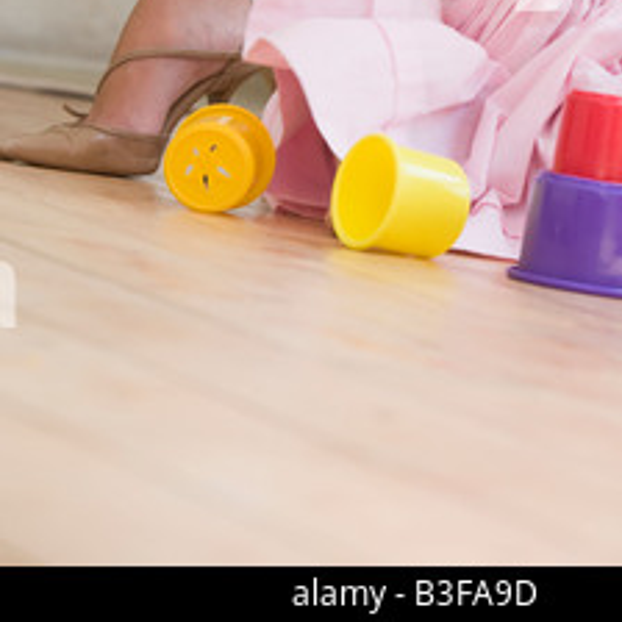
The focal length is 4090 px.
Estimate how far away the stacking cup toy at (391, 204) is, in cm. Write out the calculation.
Endpoints: (330, 196), (470, 196)
Physical span: about 8.2 cm
Span in the image = 470 - 330 = 140 px
Distance from the camera = focal length * physical span / span in the image = 4090 * 8.2 / 140 = 239.6 cm
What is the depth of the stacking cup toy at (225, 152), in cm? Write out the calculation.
Endpoints: (162, 159), (275, 159)
Physical span: about 6.8 cm
Span in the image = 275 - 162 = 113 px
Distance from the camera = focal length * physical span / span in the image = 4090 * 6.8 / 113 = 246.1 cm
